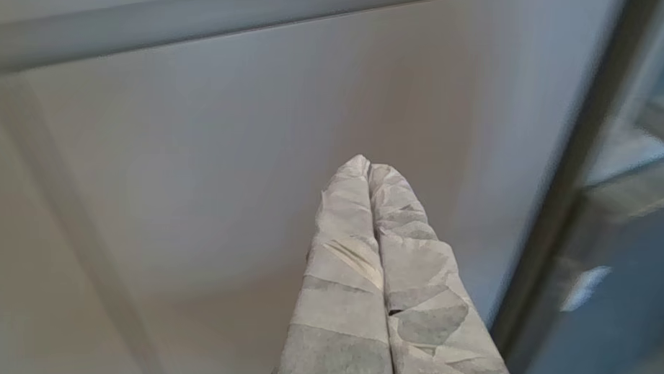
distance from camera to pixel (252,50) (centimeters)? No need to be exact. 32 cm
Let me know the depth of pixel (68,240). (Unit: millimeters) 349 mm
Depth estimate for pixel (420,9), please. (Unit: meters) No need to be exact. 0.36 m
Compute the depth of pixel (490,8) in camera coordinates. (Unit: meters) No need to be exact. 0.38 m
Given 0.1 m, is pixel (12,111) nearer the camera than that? no
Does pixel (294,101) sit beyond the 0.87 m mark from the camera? no
